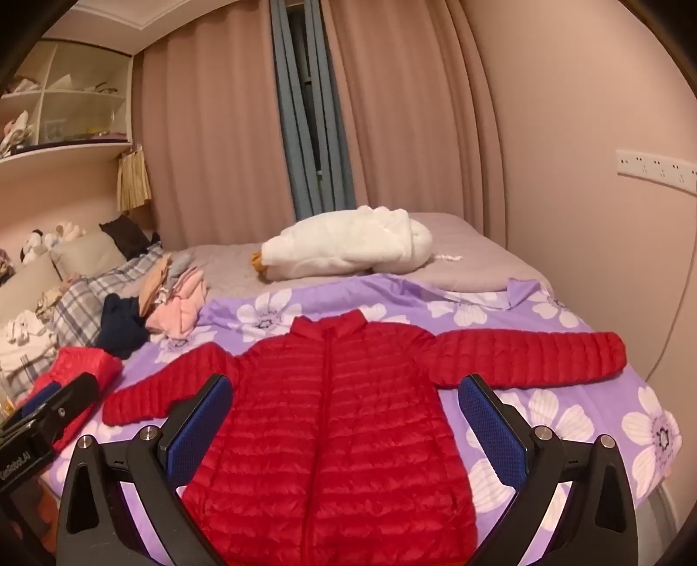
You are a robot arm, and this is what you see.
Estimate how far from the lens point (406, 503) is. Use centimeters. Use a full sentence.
The distance from the camera to point (406, 503) is 24.6 centimeters.

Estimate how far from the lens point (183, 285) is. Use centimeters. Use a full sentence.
The distance from the camera to point (183, 285) is 84.6 centimeters.

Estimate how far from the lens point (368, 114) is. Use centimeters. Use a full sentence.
The distance from the camera to point (368, 114) is 124.3 centimeters.

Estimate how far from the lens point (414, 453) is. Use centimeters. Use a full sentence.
The distance from the camera to point (414, 453) is 31.7 centimeters.

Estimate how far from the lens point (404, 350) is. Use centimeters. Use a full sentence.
The distance from the camera to point (404, 350) is 54.3 centimeters.

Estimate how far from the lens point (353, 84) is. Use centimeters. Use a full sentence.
The distance from the camera to point (353, 84) is 116.9 centimeters.

